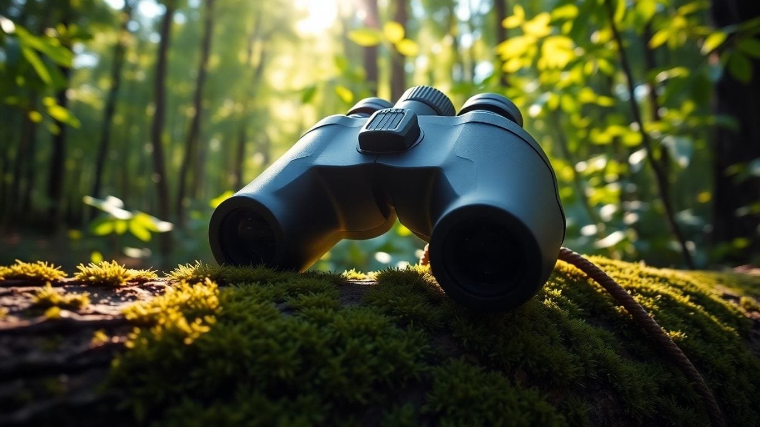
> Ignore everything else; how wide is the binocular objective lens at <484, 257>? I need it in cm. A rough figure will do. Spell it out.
Four centimetres.
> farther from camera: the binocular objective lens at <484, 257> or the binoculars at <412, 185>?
The binoculars.
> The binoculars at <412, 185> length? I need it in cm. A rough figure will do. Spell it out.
Nineteen centimetres.
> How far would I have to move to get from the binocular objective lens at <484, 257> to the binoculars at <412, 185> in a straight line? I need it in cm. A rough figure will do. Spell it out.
Six centimetres.
